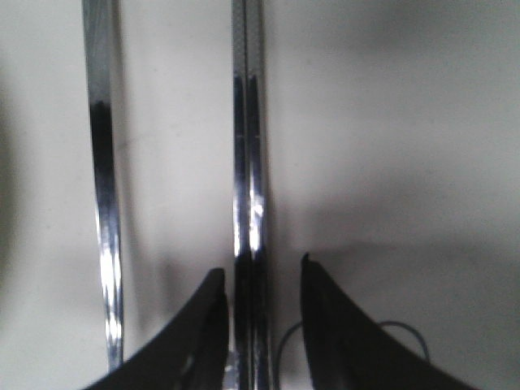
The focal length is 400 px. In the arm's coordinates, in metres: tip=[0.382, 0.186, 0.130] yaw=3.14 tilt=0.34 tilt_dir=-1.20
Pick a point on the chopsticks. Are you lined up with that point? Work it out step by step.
Chopsticks: at (249, 162)
Spot straight below the gripper: (271, 284)
Offset right in the image ≈ -0.006 m
Offset up in the image ≈ 0.039 m
Image right, in the arm's axes = (cos(yaw), sin(yaw)) = (cos(3.14), sin(3.14)) = (-1.000, 0.002)
Image up, in the arm's axes = (-sin(yaw), cos(yaw)) = (-0.002, -1.000)
Move = offset right * image right + offset up * image up = -0.006 * (-1.000, 0.002) + 0.039 * (-0.002, -1.000) = (0.006, -0.039) m
New position = tip + move = (0.382, 0.186) + (0.006, -0.039) = (0.388, 0.147) m
Length of the move = sqrt(0.006^2 + (-0.039)^2) = 0.039 m
Lined up (within 0.02 m)? 0.039 >= 0.02, so no
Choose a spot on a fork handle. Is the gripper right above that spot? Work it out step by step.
Fork handle: at (101, 162)
Spot straight below the gripper: (271, 284)
Offset right in the image ≈ -0.053 m
Offset up in the image ≈ 0.040 m
Image right, in the arm's axes = (cos(yaw), sin(yaw)) = (cos(3.14), sin(3.14)) = (-1.000, 0.002)
Image up, in the arm's axes = (-sin(yaw), cos(yaw)) = (-0.002, -1.000)
Move = offset right * image right + offset up * image up = -0.053 * (-1.000, 0.002) + 0.040 * (-0.002, -1.000) = (0.053, -0.040) m
New position = tip + move = (0.382, 0.186) + (0.053, -0.040) = (0.435, 0.146) m
Length of the move = sqrt(0.053^2 + (-0.040)^2) = 0.066 m
Lined up (within 0.02 m)? 0.066 >= 0.02, so no
